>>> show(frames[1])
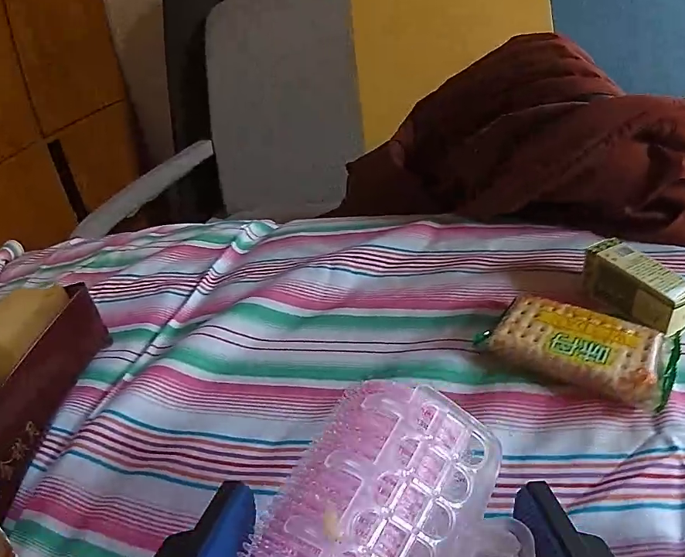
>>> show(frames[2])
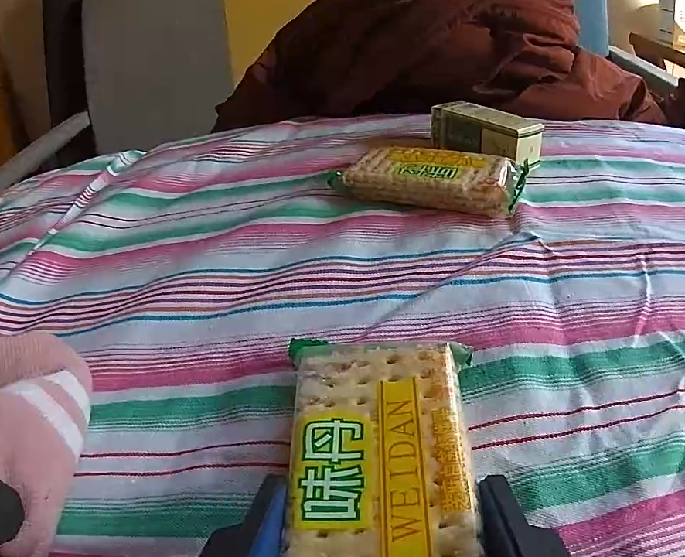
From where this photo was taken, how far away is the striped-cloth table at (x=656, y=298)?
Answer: About 7.0 inches.
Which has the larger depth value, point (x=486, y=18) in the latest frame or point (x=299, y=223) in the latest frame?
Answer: Point (x=486, y=18) in the latest frame.
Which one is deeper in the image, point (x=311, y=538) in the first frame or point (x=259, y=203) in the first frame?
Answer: Point (x=259, y=203) in the first frame.
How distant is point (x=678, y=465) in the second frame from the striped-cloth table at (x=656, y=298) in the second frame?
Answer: About 3.6 inches.
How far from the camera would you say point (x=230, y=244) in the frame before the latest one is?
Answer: About 17.5 inches.
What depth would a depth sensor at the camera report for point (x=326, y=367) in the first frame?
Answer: About 10.5 inches.
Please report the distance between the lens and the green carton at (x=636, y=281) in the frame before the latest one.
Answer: About 9.1 inches.
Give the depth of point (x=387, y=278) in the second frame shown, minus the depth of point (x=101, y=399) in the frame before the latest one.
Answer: -3.4 inches.
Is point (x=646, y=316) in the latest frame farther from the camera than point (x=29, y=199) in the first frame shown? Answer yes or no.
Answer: No.
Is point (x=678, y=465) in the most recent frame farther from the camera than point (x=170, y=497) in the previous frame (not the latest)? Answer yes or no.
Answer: No.
